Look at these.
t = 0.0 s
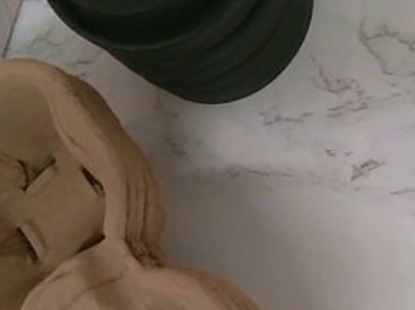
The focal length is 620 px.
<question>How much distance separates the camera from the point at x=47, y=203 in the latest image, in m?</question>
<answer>0.286 metres</answer>
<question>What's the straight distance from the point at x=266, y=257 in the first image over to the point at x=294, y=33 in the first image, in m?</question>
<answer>0.097 metres</answer>
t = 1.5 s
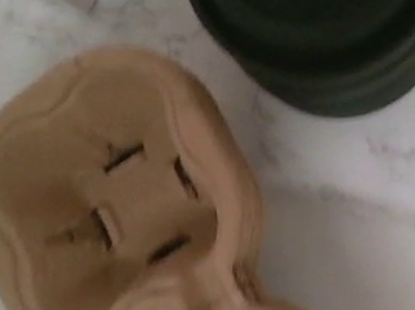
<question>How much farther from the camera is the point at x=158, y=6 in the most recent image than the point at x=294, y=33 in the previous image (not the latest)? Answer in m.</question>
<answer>0.046 metres</answer>
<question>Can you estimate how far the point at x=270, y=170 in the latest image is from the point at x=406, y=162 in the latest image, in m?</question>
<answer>0.060 metres</answer>
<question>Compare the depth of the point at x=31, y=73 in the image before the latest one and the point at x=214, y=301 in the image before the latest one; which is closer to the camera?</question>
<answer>The point at x=214, y=301 in the image before the latest one</answer>
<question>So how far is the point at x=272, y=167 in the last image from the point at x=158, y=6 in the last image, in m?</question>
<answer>0.099 metres</answer>
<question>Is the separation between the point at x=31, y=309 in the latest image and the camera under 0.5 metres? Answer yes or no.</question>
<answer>Yes</answer>
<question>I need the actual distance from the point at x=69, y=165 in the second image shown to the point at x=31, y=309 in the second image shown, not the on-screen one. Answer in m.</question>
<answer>0.065 metres</answer>
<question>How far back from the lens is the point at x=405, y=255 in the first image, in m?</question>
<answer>0.239 metres</answer>
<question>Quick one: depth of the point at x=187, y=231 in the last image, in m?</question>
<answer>0.259 metres</answer>
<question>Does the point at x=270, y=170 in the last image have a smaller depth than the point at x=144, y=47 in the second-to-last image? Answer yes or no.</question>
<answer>No</answer>
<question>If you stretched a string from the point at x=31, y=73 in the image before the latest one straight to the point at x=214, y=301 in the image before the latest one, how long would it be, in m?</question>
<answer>0.116 metres</answer>
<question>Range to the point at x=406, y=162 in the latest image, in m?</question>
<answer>0.253 metres</answer>
